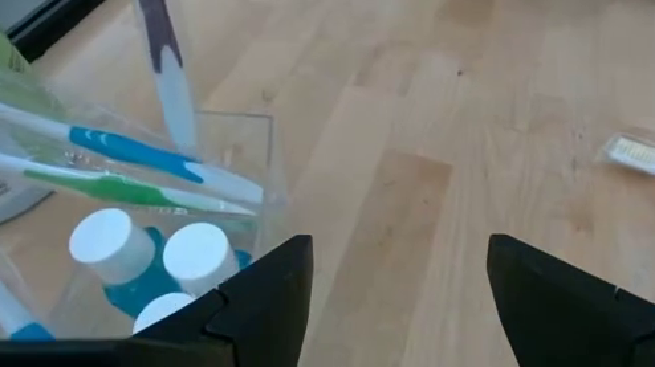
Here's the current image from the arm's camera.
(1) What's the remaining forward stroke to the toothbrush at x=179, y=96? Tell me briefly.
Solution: Close to 94 mm.
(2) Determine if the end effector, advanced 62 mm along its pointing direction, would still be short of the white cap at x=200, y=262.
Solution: no
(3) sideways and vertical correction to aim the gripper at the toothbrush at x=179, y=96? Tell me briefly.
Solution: 90 mm left and 23 mm up, roughly.
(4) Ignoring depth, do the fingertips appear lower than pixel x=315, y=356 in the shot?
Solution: No.
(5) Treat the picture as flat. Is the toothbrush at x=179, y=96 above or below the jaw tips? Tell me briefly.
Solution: The toothbrush at x=179, y=96 appears above the jaw tips in the picture.
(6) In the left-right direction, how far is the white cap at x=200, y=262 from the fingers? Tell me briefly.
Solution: 64 mm left, more or less.
